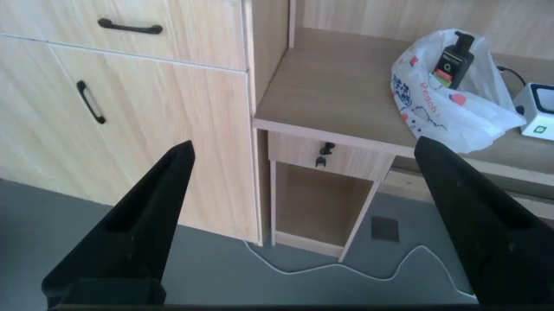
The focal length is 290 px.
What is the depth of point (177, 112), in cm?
60.0
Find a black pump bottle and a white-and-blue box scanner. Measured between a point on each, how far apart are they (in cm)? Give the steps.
Black pump bottle: at (452, 60), depth ≈ 58.3 cm
White-and-blue box scanner: at (538, 102), depth ≈ 53.8 cm
Difference across the image ≈ 16.5 cm
Depth difference = 58.3 - 53.8 = 4.5 cm
Straight-line distance = sqrt(difference across the image^2 + depth difference^2) = sqrt(16.5^2 + 4.5^2) = 17.1 cm
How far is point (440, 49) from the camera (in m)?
0.64
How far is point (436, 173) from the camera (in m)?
0.11
